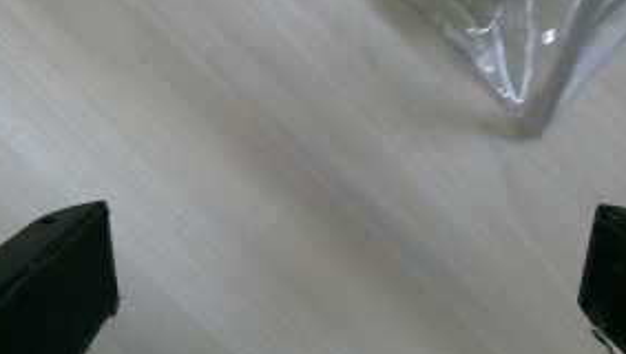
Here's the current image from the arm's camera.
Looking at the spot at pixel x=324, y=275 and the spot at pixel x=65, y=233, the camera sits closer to the spot at pixel x=65, y=233.
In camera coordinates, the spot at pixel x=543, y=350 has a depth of 21.6 centimeters.
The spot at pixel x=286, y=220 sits 21.0 centimeters from the camera.
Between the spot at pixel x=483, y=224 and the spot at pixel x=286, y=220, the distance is 8.7 centimeters.
